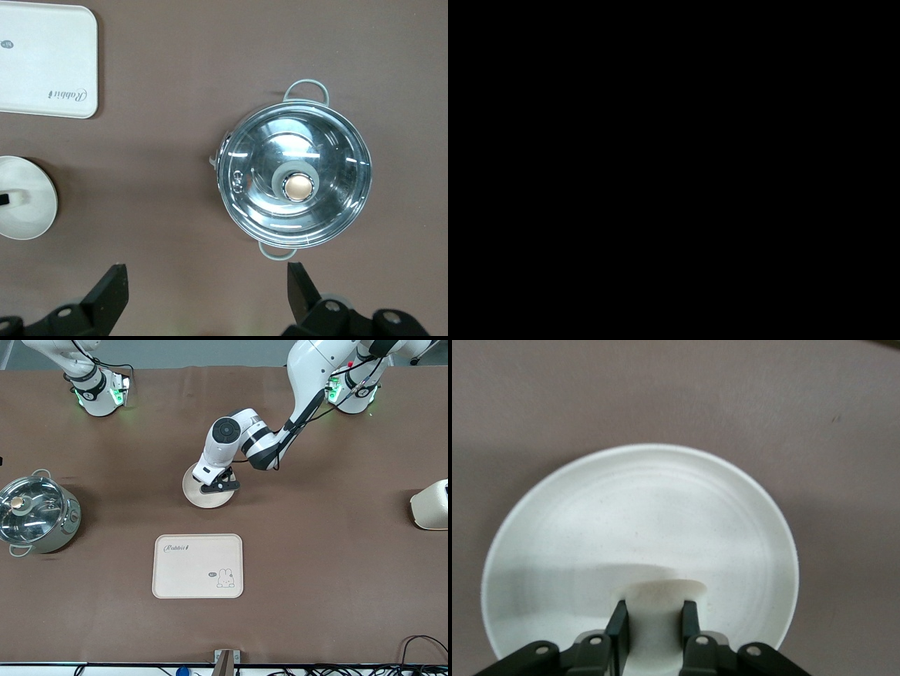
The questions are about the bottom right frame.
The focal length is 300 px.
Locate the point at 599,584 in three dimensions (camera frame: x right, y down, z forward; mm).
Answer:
(-50, 50, 193)

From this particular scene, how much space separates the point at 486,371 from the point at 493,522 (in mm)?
86

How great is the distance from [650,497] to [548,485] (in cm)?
5.8

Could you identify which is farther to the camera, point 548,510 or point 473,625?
point 473,625

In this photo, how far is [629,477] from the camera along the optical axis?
0.176 m

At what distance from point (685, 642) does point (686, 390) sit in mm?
140

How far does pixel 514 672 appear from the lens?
96 millimetres

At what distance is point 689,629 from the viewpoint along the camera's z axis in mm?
130

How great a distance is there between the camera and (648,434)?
184 millimetres

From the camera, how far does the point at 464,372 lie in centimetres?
16.3

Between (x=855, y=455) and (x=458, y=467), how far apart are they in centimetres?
25.5

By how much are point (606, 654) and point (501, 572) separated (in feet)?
0.315

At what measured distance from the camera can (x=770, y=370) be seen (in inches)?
7.37

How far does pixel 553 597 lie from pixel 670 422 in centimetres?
13.4

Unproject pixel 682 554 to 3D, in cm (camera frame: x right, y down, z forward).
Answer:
(0.4, 3.0, 19.6)

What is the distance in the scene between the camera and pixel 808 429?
20.0cm

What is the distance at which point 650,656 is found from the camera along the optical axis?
0.147 metres

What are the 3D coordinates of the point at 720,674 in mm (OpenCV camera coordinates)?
(16, 59, 103)

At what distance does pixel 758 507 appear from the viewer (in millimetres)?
182

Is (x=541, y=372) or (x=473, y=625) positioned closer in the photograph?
(x=541, y=372)

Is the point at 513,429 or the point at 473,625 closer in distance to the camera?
the point at 513,429
